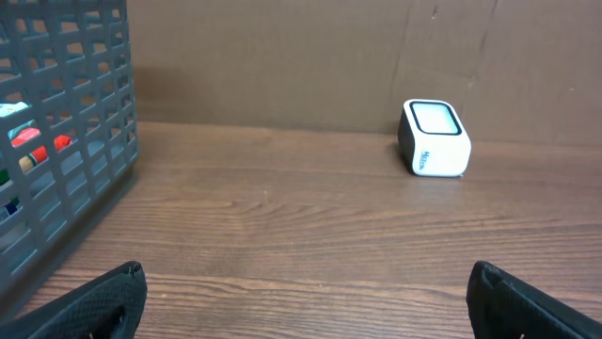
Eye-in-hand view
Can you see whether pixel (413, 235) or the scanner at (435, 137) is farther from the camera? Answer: The scanner at (435, 137).
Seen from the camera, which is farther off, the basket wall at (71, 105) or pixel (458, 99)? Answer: Pixel (458, 99).
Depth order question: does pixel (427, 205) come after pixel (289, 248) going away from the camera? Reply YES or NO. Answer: YES.
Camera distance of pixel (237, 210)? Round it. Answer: About 0.38 m.
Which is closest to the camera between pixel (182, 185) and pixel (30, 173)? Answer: Pixel (30, 173).
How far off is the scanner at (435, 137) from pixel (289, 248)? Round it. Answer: About 0.28 m.
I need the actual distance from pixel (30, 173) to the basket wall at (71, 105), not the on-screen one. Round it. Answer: About 0.07 m.
